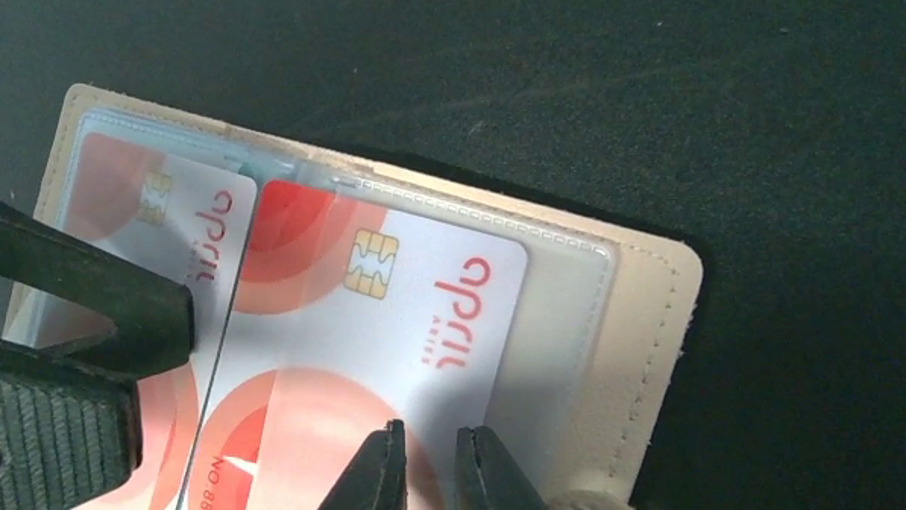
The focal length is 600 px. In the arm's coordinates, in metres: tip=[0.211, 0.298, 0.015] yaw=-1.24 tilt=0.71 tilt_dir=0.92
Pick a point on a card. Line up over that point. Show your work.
Card: pixel (371, 317)
Going straight down, the gripper lands at: (438, 458)
Offset right in the picture ≈ -0.012 m
Offset up in the picture ≈ 0.023 m
Picture right, in the arm's axes = (cos(yaw), sin(yaw)) = (cos(-1.24), sin(-1.24)) = (0.325, -0.946)
Picture up, in the arm's axes = (-sin(yaw), cos(yaw)) = (0.946, 0.325)
Move = offset right × picture right + offset up × picture up = -0.012 × (0.325, -0.946) + 0.023 × (0.946, 0.325) = (0.018, 0.019) m
Target = tip + move = (0.211, 0.298) + (0.018, 0.019) = (0.229, 0.317) m
Distance to move = √(0.018² + 0.019²) = 0.026 m
Lined up before moving (within 0.02 m)? 0.026 ≥ 0.02, so no
